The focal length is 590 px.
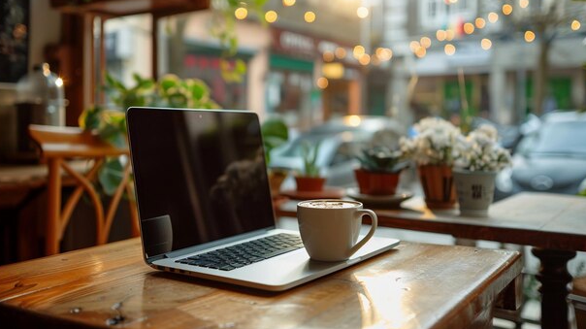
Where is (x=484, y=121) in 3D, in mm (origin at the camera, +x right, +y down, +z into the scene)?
(1744, -389, 5350)

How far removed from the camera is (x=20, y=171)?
92.4 inches

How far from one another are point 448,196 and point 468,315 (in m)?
1.25

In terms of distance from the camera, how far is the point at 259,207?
4.34 feet

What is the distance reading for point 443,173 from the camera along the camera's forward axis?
2.03 m

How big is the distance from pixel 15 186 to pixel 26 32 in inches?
46.5

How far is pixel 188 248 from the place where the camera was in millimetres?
1105

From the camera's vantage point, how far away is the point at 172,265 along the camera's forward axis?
1.01 m

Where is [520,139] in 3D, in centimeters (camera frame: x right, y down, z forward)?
(209, -23, 541)

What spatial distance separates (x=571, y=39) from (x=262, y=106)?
8147mm

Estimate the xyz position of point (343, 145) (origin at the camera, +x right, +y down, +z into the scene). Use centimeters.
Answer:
(59, -22, 679)

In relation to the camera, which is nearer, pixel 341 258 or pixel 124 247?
pixel 341 258

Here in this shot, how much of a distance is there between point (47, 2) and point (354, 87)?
13293mm

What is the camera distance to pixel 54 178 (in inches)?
75.4

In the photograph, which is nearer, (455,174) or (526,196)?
(455,174)

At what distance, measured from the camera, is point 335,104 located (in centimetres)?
1560

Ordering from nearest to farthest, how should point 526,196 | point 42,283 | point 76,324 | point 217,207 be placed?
point 76,324, point 42,283, point 217,207, point 526,196

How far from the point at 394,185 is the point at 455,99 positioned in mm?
16150

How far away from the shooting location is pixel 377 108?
706 inches

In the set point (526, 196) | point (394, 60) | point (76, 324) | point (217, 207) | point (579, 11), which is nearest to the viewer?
point (76, 324)

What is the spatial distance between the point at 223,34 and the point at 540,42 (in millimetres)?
7272

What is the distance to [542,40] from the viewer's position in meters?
8.97
